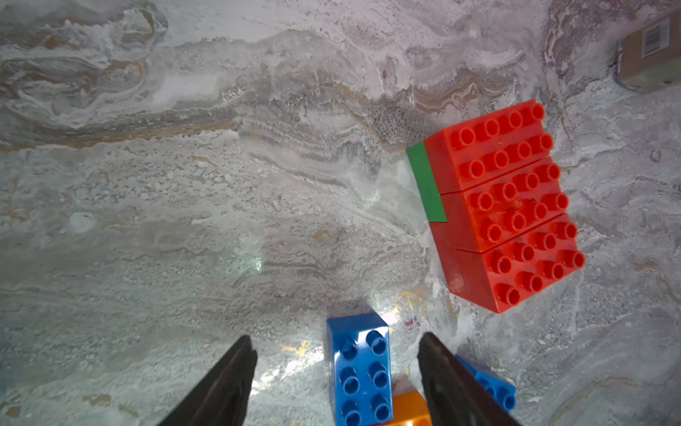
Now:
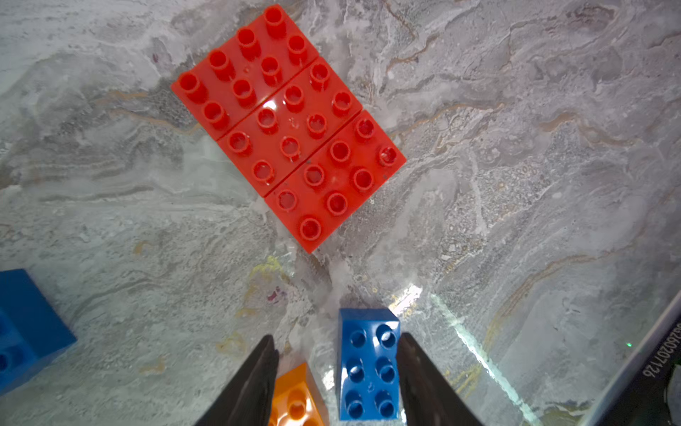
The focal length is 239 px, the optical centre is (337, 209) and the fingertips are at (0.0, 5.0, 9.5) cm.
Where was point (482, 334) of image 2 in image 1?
[548, 417]
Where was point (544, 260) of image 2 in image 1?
[606, 373]
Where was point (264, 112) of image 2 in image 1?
[508, 184]
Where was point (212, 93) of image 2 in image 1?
[476, 150]
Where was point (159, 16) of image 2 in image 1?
[399, 40]
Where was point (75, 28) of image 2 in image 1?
[330, 16]
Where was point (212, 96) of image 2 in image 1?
[476, 153]
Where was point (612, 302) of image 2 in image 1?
[639, 425]
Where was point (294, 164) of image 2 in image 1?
[513, 235]
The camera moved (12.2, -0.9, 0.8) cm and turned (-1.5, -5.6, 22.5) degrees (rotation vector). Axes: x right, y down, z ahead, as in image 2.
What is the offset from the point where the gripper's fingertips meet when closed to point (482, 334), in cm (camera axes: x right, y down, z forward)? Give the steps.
In image 1: (548, 417)
Lens distortion: small
Without the rotation = (548, 417) rotated by (1.5, 5.6, -22.5) degrees = (661, 320)
Disparity in x = 661 - 482 = 179 px
Pixels from centre = 661 - 337 = 324 px
Depth = (focal length * move right - pixels from centre * move ahead) / disparity = (239 * 12.2 - 324 * 0.8) / 179 = (2915.8 - 259.2) / 179 = 2656.6 / 179 = 14.8 cm
Right of the camera: about 9.0 cm
Down from the camera: about 7.3 cm
Offset = (right, down, depth) - fingertips = (9.0, 7.3, 14.8) - (0.0, 5.0, 9.5) = (9.0, 2.3, 5.3) cm
Would closing now pinch that exact spot? no
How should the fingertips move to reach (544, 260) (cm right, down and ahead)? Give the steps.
In image 1: (606, 373)
Lens distortion: small
Without the rotation = (606, 373) rotated by (1.5, 5.6, -22.5) degrees = (711, 252)
Disparity in x = 711 - 544 = 167 px
Pixels from centre = 711 - 337 = 374 px
Depth = (focal length * move right - pixels from centre * move ahead) / disparity = (239 * 12.2 - 374 * 0.8) / 167 = (2915.8 - 299.2) / 167 = 2616.6 / 167 = 15.7 cm
Right of the camera: about 13.6 cm
Down from the camera: about 3.1 cm
Offset = (right, down, depth) - fingertips = (13.6, 3.1, 15.7) - (0.0, 5.0, 9.5) = (13.6, -1.9, 6.2) cm
Would closing now pinch that exact spot? no
